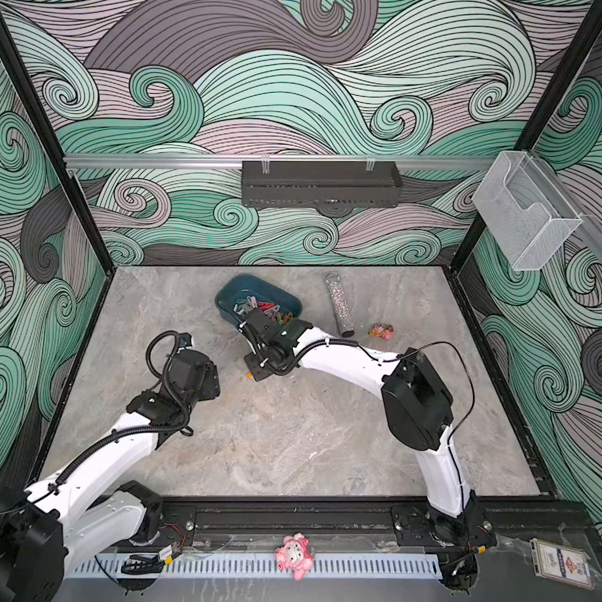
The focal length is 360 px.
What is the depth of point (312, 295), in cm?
115.8
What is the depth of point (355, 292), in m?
1.174
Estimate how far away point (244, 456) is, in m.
0.844
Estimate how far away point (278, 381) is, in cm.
96.7
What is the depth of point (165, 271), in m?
1.229
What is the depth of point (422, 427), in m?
0.511
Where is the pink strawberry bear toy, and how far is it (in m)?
(386, 331), 1.023 m
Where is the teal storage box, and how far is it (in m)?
(232, 288), 1.104 m
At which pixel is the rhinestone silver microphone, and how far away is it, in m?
(333, 279), 1.144 m
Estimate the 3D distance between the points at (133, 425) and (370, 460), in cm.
55.8
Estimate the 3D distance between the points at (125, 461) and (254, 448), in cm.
39.4
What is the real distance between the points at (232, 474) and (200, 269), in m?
0.659
